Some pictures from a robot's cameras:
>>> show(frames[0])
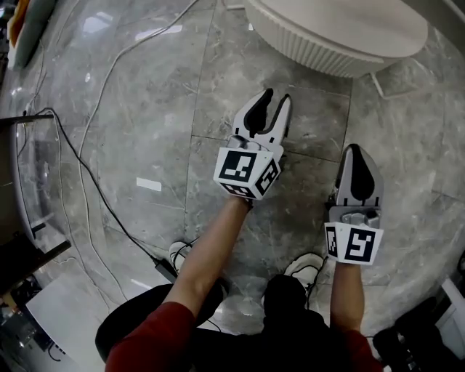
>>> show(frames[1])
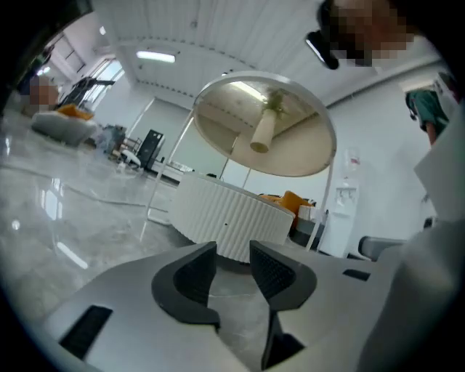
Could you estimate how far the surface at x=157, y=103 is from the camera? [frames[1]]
2.79 metres.
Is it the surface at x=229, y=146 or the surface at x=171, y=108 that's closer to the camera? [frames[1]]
The surface at x=229, y=146.
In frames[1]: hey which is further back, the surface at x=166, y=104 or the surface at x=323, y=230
The surface at x=166, y=104.
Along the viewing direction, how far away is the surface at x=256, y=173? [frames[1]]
3.52 metres.
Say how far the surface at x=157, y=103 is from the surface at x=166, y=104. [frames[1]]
0.36 metres.
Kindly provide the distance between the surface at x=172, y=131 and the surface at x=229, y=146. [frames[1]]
3.59 metres.
